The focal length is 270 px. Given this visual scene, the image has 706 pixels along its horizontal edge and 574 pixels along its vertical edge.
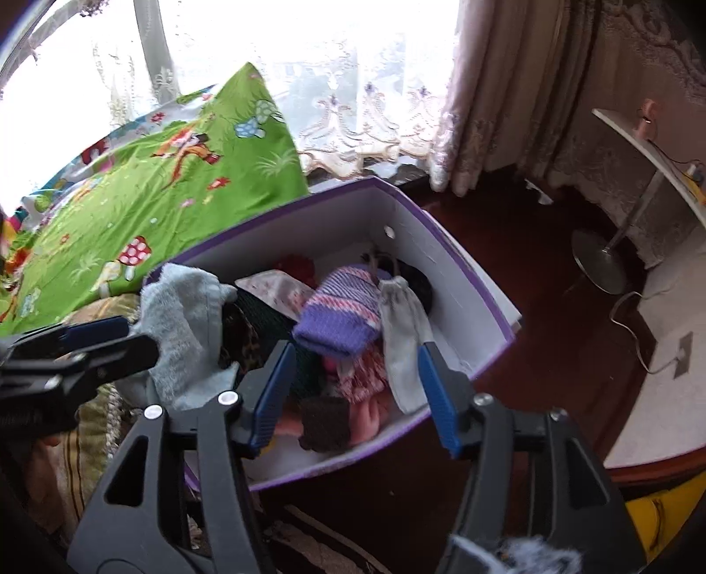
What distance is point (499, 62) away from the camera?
0.590 meters

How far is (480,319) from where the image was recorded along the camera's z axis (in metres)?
0.243

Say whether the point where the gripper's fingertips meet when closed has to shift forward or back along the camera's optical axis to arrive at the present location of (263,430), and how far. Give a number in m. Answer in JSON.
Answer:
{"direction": "back", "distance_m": 0.055}

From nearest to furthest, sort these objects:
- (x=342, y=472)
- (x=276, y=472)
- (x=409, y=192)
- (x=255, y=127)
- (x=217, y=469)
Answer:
(x=217, y=469) → (x=276, y=472) → (x=255, y=127) → (x=342, y=472) → (x=409, y=192)

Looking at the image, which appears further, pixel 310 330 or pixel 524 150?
pixel 524 150

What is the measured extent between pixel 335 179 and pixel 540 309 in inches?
38.07

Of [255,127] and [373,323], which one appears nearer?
[373,323]

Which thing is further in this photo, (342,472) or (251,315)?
(342,472)

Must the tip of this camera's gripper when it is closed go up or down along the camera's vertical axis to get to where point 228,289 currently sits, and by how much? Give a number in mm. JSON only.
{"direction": "up", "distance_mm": 22}

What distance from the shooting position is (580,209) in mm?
1182

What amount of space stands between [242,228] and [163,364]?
168 millimetres

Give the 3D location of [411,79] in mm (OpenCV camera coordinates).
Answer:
(211, -752, 838)

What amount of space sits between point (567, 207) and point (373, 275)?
163.4 centimetres

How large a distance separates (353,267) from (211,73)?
2.403ft

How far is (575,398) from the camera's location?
0.677 metres

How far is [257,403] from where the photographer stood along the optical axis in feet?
0.259

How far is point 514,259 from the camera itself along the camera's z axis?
1040 millimetres

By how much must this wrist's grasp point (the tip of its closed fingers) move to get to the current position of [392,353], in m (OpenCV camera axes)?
(0.031, 0.036, 0.114)

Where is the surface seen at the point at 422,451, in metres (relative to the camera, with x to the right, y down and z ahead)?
(0.186, 0.505, 0.643)

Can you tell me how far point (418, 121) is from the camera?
1.010 meters

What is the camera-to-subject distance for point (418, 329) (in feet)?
0.856

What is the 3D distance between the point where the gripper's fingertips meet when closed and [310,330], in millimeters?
110

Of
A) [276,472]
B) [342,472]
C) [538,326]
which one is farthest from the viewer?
[538,326]

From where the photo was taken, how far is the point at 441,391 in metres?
0.084

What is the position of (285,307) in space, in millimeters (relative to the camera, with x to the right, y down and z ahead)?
(-74, 34, 273)

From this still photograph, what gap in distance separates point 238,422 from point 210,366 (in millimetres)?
162

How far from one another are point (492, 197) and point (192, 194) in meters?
1.377
